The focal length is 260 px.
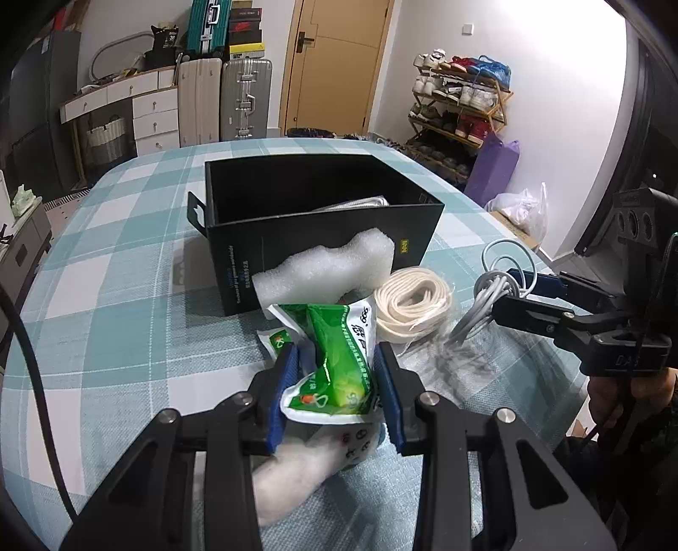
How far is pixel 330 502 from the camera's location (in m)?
0.10

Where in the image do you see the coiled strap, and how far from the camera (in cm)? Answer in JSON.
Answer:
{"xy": [413, 305], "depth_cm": 18.0}

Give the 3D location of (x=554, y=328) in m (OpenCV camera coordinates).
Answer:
(0.121, 0.026, 0.107)

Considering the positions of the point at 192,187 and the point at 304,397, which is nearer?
the point at 304,397

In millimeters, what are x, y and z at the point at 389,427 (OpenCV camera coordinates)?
(18, 50, 78)

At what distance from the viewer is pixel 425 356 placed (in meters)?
0.17

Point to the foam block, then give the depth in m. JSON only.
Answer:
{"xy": [326, 271], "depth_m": 0.156}

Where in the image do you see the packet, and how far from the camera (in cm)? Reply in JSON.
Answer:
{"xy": [339, 360], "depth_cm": 10.9}

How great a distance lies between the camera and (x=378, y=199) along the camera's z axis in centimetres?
24.0

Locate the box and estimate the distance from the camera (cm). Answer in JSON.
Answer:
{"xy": [322, 221], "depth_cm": 15.3}

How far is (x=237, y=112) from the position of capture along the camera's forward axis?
4.654 ft

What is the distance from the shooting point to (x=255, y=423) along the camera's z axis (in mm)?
69

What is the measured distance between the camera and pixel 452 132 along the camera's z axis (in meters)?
1.31

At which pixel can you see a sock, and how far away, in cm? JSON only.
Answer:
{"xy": [305, 462], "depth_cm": 8.9}

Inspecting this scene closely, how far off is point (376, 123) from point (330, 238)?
2737 mm

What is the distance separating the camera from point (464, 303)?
0.22m

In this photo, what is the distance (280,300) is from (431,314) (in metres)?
0.10

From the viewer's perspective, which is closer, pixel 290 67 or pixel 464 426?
pixel 464 426

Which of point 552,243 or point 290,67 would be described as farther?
point 290,67

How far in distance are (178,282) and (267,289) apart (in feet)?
0.32

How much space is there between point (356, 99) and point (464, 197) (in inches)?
92.66

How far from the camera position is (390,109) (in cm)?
208.6
